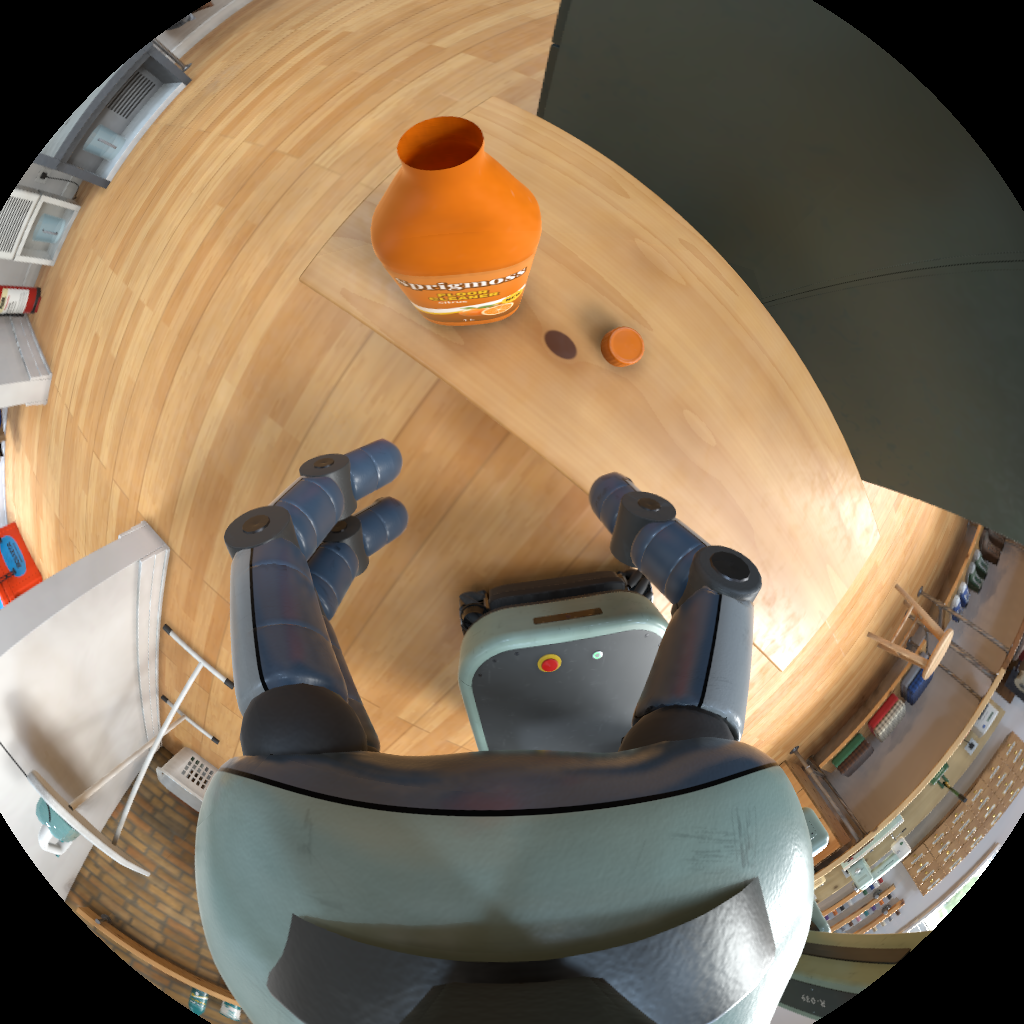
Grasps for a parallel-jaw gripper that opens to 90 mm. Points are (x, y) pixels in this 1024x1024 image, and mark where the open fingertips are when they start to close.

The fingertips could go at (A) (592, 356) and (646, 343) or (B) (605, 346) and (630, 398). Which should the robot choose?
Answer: A

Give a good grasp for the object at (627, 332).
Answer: [[606, 322], [630, 374]]

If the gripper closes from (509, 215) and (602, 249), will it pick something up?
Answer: No

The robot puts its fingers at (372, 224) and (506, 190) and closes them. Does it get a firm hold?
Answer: No

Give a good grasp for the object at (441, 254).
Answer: [[448, 158], [551, 189]]

